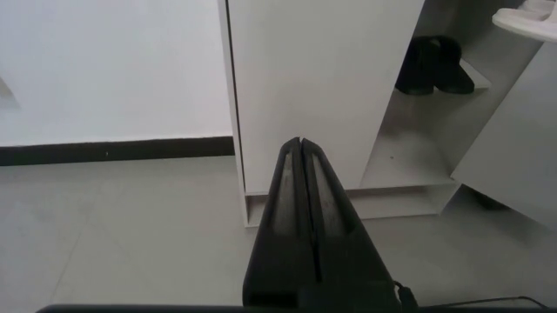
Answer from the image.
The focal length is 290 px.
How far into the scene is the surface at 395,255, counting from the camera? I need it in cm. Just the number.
66.7
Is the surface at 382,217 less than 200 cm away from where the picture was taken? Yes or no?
yes
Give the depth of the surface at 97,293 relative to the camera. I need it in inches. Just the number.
23.4
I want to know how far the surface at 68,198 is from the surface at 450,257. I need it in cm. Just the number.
96.9
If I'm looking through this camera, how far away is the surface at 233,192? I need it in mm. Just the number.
766
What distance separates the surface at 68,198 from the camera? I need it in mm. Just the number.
751
